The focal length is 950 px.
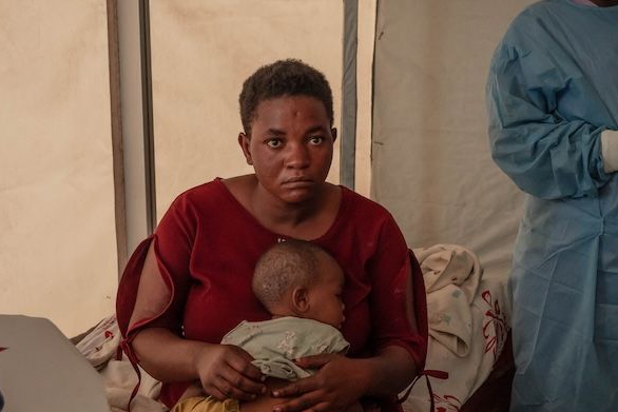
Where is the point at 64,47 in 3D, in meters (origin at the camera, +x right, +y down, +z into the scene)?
(-0.85, -0.55, 3.25)

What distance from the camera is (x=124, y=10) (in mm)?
3480

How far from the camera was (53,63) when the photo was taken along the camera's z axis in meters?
3.20

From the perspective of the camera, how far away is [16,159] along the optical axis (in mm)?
3087

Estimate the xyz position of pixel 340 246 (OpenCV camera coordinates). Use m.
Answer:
(0.07, 0.10, 2.28)

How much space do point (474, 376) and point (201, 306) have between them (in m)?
1.05

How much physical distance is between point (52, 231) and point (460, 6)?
2283 millimetres

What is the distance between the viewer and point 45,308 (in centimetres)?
330

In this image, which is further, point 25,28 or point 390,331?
point 25,28

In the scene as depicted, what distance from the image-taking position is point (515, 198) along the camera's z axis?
4.50m

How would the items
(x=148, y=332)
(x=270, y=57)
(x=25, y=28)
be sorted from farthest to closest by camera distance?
1. (x=270, y=57)
2. (x=25, y=28)
3. (x=148, y=332)

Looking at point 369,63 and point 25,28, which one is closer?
point 25,28

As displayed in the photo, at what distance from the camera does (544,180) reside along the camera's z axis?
8.68 ft

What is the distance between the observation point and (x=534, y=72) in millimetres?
2657

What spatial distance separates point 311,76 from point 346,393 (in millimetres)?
773

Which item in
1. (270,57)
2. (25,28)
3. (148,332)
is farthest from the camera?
(270,57)

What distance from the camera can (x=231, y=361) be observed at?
78.3 inches

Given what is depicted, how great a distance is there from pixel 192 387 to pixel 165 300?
22cm

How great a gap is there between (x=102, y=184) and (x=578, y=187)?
1.77 meters

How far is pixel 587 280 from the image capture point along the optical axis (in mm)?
2608

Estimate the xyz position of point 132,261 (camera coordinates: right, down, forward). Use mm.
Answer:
(-435, 138, 2306)

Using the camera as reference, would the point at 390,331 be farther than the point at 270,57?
No

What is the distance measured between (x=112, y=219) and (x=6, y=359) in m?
2.22
